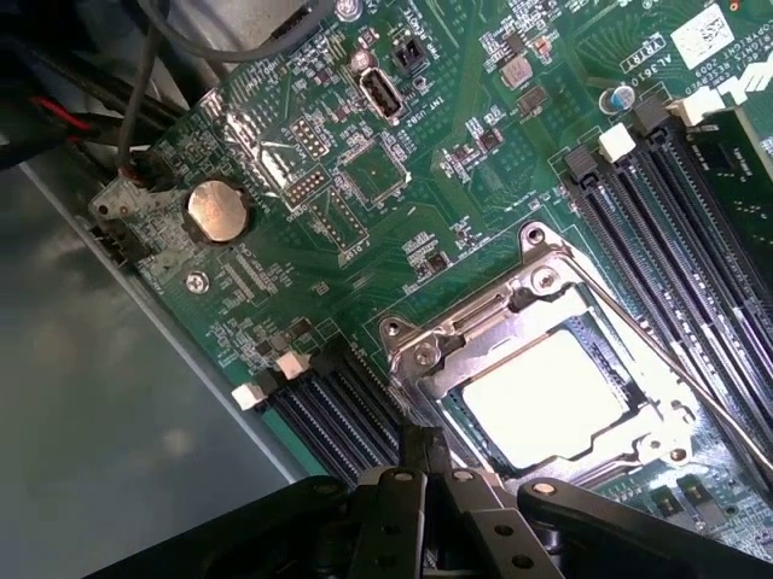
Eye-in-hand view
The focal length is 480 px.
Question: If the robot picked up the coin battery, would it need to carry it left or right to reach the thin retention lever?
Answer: right

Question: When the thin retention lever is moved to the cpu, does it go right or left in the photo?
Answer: left

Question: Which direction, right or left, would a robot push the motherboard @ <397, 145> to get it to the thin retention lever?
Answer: right

